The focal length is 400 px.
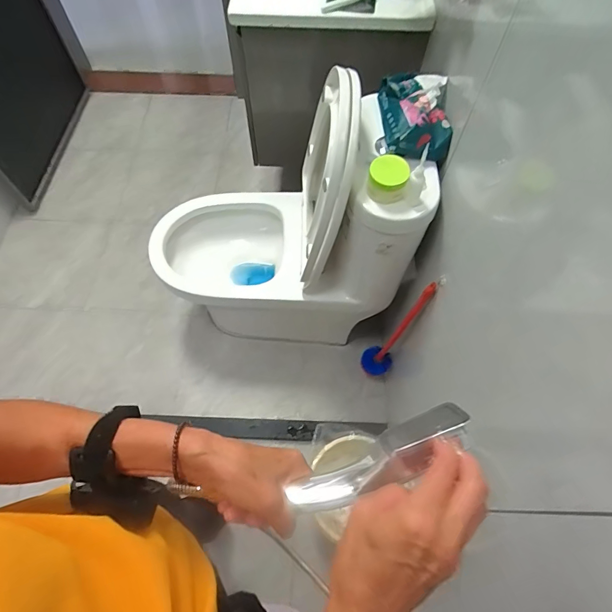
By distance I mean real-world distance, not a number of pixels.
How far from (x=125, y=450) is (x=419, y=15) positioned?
1.11 m

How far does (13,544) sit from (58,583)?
3.4 cm

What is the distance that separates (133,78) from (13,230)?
1.08 m

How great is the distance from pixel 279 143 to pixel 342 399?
0.88m

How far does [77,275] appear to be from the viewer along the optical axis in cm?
151.3

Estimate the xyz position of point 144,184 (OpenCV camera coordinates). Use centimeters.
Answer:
(-69.7, -52.4, 171.4)

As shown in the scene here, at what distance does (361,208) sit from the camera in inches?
30.34

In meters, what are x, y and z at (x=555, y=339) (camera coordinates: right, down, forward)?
(0.815, 0.109, 1.293)

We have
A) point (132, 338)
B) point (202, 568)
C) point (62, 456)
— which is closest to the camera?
point (62, 456)

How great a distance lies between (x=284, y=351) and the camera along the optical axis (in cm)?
138.6

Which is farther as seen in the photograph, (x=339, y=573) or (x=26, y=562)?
(x=339, y=573)

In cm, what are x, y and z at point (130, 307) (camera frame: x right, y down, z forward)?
(-65.2, 0.6, 147.6)

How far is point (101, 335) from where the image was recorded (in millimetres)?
1446

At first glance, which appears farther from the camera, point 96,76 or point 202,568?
point 96,76

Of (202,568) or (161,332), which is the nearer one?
(202,568)

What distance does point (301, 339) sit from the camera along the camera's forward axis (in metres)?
1.36

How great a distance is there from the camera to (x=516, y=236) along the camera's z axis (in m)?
0.83

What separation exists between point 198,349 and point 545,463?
118.8 centimetres

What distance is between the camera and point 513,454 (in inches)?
51.70

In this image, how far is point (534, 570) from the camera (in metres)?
1.02

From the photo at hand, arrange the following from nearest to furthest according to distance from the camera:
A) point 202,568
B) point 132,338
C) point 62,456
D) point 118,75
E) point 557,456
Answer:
point 62,456, point 202,568, point 557,456, point 132,338, point 118,75

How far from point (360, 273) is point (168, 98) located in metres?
1.70

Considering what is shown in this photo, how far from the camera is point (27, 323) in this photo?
1.45 metres
